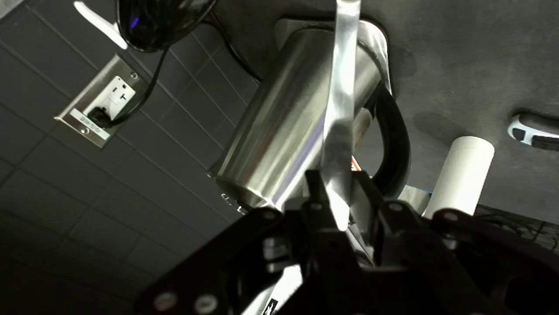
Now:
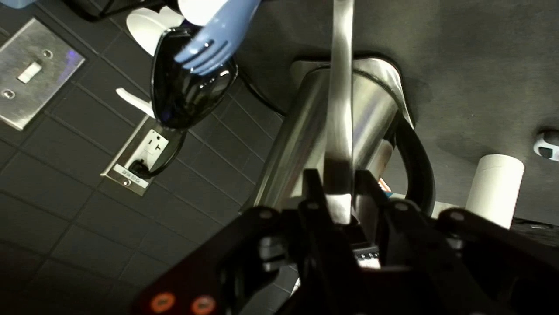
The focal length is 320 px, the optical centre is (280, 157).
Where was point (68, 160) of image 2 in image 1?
[16, 96]
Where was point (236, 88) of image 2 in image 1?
[215, 45]
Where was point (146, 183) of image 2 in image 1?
[107, 134]
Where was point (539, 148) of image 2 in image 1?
[512, 130]
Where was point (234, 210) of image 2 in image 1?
[199, 174]
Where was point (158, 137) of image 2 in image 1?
[124, 86]
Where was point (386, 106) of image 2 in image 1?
[370, 75]
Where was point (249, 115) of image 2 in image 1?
[226, 77]
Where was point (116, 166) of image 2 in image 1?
[73, 111]
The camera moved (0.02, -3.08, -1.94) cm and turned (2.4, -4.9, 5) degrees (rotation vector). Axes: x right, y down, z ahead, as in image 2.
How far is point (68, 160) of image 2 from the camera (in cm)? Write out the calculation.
Same point in image 1: (16, 96)
Lens distortion: small
Without the rotation = (16, 96) rotated by (-2.4, 4.9, -5) degrees = (57, 134)
Shift in y = 134 − 160 = -26 px
Pixels from centre = 134 − 157 = -23 px
Depth = (focal length × move down − pixels from centre × move ahead) / shift = (320 × (-3.08) − (-23) × (-1.94)) / (-26) = (-985.6 − 44.62) / (-26) = -1030.22 / (-26) = 39.6 cm
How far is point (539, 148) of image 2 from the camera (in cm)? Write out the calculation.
Same point in image 1: (512, 130)
Lens distortion: small
Without the rotation = (512, 130) rotated by (-2.4, 4.9, -5) degrees = (553, 119)
Shift in y = 119 − 148 = -29 px
Pixels from centre = 119 − 157 = -38 px
Depth = (focal length × move down − pixels from centre × move ahead) / shift = (320 × (-3.08) − (-38) × (-1.94)) / (-29) = (-985.6 − 73.72) / (-29) = -1059.32 / (-29) = 36.5 cm
